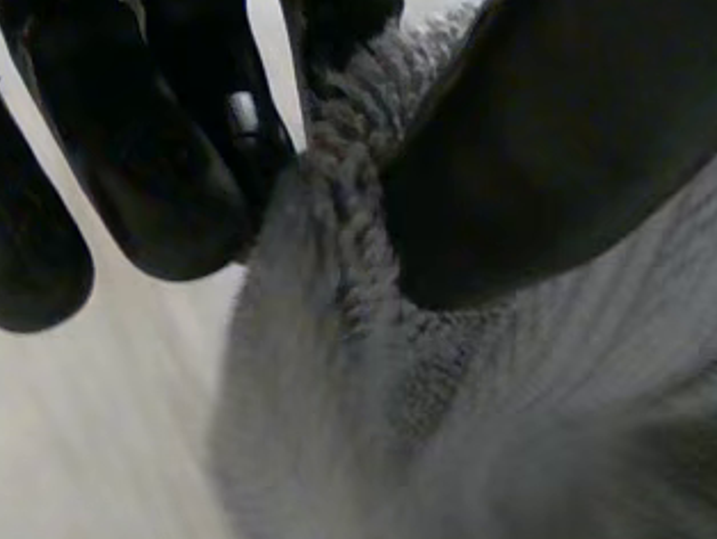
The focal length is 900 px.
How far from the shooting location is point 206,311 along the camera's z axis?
65.0 centimetres

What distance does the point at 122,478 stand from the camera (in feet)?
1.838

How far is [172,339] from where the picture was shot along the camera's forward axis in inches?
24.65

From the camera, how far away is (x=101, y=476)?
556 millimetres

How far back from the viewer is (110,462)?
1.844 ft

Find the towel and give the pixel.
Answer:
(638,510)
